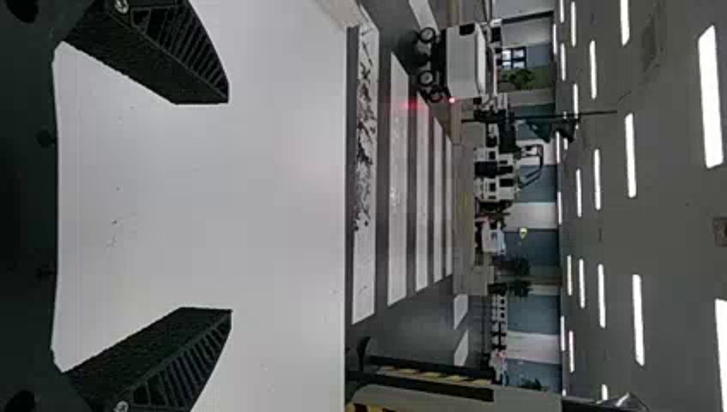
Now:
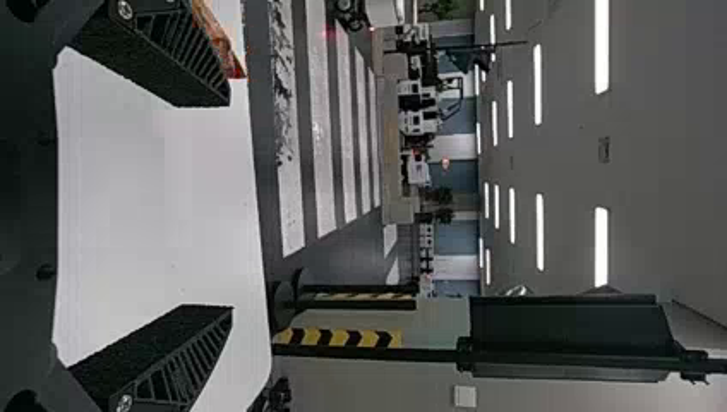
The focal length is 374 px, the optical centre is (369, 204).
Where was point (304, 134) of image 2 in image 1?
[381, 200]
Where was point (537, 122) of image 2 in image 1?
[631, 194]
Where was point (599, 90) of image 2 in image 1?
[710, 163]
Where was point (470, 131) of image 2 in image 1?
[550, 199]
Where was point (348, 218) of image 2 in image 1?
[419, 286]
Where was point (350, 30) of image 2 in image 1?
[430, 101]
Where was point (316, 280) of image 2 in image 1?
[381, 351]
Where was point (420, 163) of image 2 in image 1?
[496, 231]
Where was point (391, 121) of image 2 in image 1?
[467, 188]
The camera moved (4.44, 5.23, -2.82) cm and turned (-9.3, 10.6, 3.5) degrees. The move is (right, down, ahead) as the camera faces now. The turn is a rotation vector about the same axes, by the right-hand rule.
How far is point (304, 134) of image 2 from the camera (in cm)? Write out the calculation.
Match in image 1: (381, 200)
Lens distortion: small
Without the rotation = (381, 200) rotated by (9.3, -10.6, -3.5) degrees = (309, 140)
Shift in y = 140 − 134 = 6 px, too small to triangulate
Estimated depth ≈ 297.0 cm
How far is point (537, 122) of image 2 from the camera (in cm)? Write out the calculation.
Match in image 1: (631, 194)
Lens distortion: small
Without the rotation = (631, 194) rotated by (9.3, -10.6, -3.5) degrees = (540, 124)
Shift in x = 540 − 537 = 3 px, too small to triangulate
Estimated depth ≈ 616.2 cm
